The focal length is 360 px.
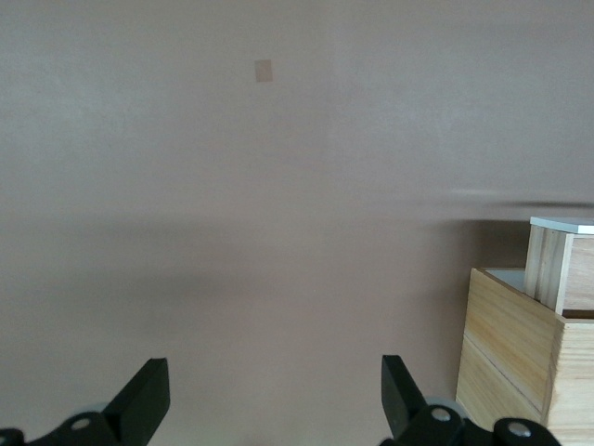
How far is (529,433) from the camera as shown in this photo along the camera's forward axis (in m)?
0.092

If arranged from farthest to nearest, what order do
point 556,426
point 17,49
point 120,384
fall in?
point 120,384, point 17,49, point 556,426

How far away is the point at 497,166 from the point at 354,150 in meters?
0.223

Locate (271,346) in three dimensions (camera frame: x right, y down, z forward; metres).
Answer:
(-0.047, 0.198, 0.598)

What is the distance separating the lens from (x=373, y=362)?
1.991 feet

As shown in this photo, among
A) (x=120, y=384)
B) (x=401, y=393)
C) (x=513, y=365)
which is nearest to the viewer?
(x=401, y=393)

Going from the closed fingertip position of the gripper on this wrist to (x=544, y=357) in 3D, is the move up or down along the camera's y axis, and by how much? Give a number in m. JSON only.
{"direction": "down", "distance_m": 0.085}

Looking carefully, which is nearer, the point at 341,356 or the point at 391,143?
the point at 391,143

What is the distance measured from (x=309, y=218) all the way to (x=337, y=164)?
9.2cm

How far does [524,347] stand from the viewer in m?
0.437

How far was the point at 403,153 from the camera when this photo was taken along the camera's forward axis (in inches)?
21.27

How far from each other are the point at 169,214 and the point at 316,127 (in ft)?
0.850

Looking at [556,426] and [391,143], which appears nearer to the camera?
[556,426]

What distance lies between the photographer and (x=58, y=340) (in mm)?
592

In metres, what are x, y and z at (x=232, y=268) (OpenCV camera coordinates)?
(-0.107, 0.065, 0.571)

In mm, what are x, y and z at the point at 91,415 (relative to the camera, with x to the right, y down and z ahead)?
(-63, 57, 107)

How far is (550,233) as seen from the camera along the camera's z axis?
0.423 meters

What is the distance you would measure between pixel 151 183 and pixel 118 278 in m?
0.164

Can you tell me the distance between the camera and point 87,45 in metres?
0.505

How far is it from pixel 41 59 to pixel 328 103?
0.414 m

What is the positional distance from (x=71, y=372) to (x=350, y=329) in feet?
1.565

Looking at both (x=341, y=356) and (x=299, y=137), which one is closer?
(x=299, y=137)

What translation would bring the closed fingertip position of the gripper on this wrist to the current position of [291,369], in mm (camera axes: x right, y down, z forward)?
(-3, 178, 443)

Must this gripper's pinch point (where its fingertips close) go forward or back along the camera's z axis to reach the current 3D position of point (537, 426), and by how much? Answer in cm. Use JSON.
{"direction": "back", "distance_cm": 6.9}

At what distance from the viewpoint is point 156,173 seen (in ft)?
1.775

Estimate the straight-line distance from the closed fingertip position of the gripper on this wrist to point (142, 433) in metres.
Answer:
0.061

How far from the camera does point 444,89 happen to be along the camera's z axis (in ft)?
1.715
